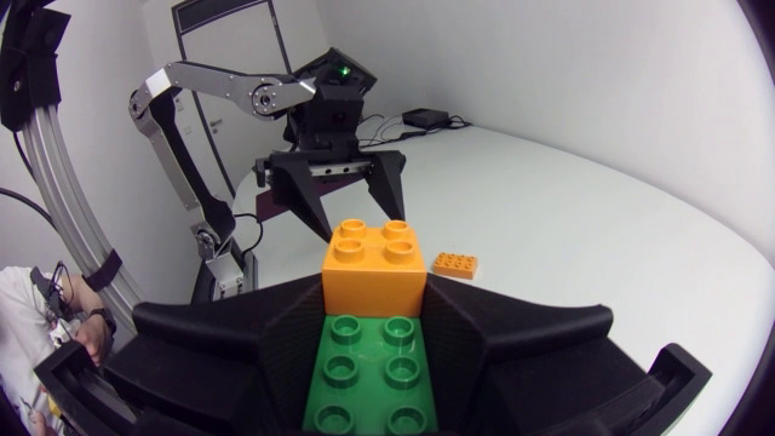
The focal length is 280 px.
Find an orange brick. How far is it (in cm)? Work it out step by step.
Position in the image: (375, 273)
Edges: (322, 268), (425, 268)
Span in pixels = 425 − 322 = 103 px
Physical span ≈ 3.4 cm
Depth = focal length × physical span / span in pixels = 280 × 3.4 / 103 = 9.2 cm
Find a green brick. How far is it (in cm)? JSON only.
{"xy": [369, 399], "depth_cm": 6.5}
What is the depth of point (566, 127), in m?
0.648
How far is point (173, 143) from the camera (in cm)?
37.2
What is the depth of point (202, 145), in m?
2.387
